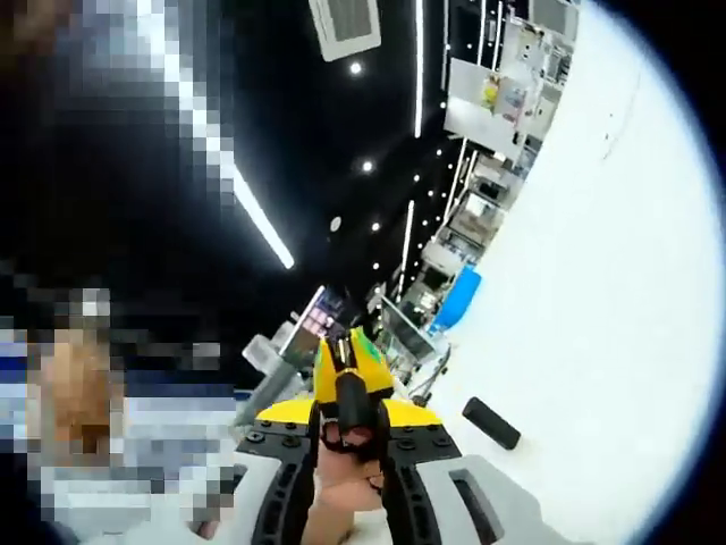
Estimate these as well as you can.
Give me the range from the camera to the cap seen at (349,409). Approx. 10.2 centimetres.
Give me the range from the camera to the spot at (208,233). Approx. 213.0 centimetres.
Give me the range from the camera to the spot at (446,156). Approx. 483.2 centimetres.
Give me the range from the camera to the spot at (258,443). Approx. 6.5 centimetres.
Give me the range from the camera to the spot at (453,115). Approx. 384.2 centimetres.
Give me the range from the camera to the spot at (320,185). Approx. 296.9 centimetres.
